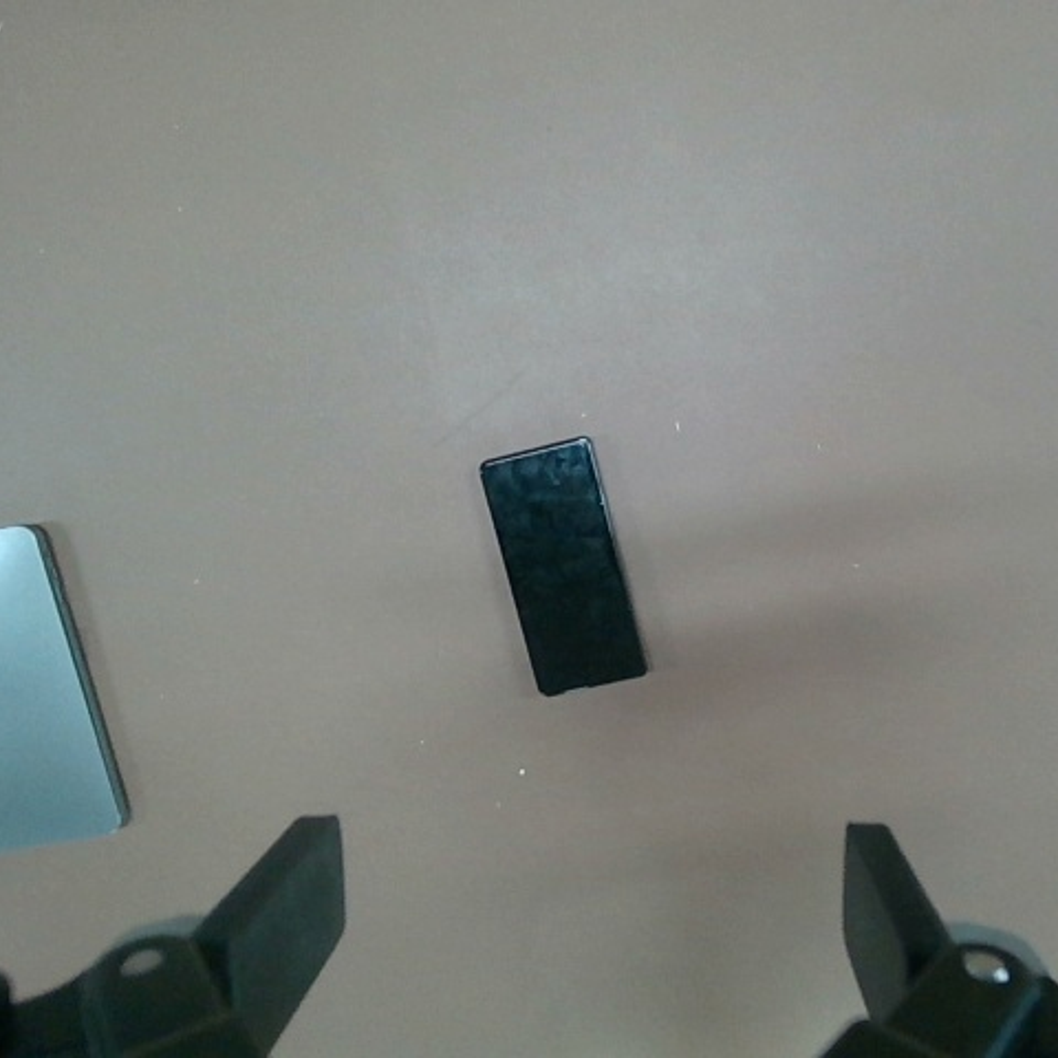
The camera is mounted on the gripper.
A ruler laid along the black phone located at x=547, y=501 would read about 15.6 cm.
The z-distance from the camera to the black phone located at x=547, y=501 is 53.7 cm.
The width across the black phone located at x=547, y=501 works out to 7.2 cm.
